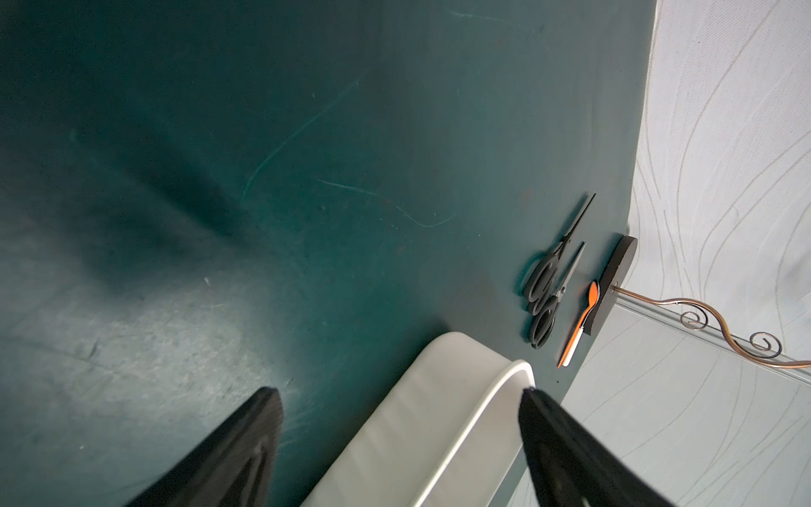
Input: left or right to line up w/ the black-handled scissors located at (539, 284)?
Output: right
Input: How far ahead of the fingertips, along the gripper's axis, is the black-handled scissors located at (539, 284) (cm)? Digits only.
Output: 22.3
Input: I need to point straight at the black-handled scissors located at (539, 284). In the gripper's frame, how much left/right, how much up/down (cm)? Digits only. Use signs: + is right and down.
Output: (16.5, 10.4)
